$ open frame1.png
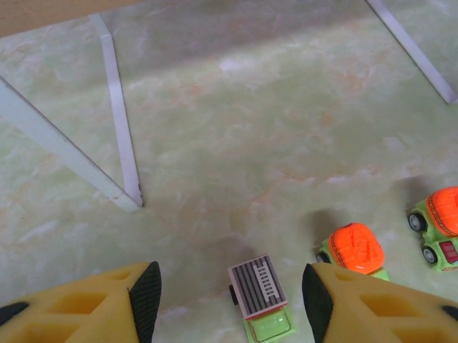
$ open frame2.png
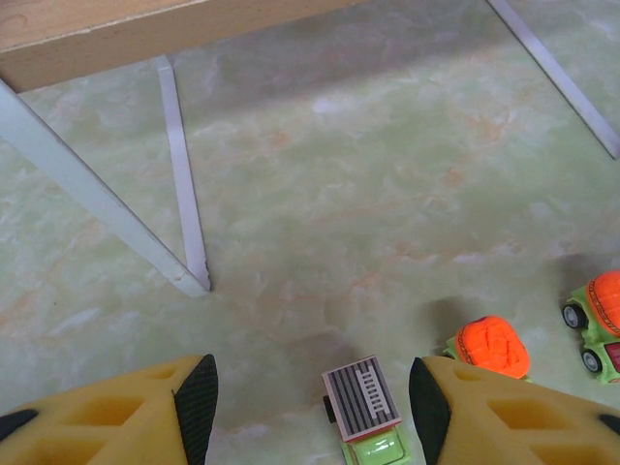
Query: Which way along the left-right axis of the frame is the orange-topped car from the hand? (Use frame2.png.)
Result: right
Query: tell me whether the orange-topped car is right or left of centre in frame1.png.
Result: right
